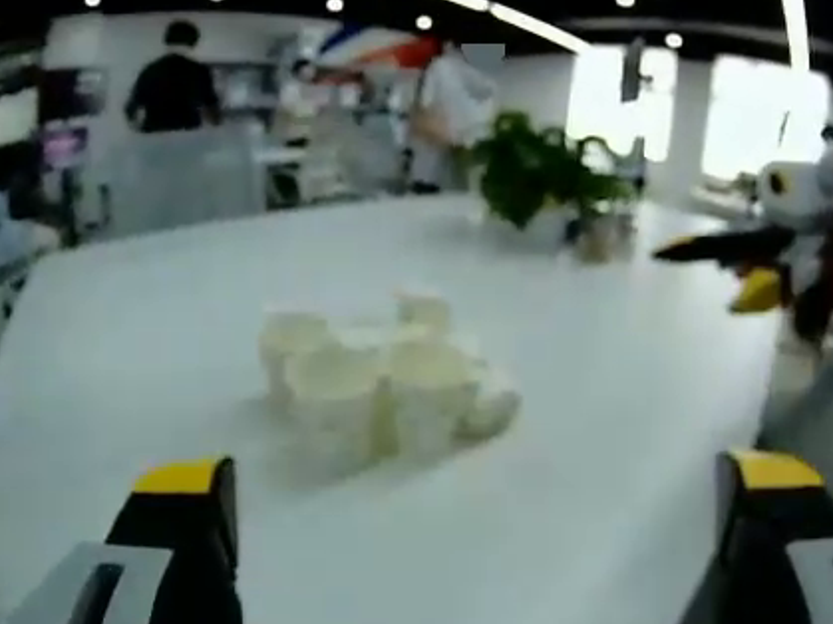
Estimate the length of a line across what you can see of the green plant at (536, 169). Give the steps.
Physical span: about 27.5 cm
Edge pixels: (485, 200), (591, 137)
Span in pixels = sqrt((591 - 485)^2 + (200 - 137)^2) = 123 px
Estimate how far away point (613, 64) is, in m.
5.153
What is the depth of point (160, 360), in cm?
39.5
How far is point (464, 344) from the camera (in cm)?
39.6
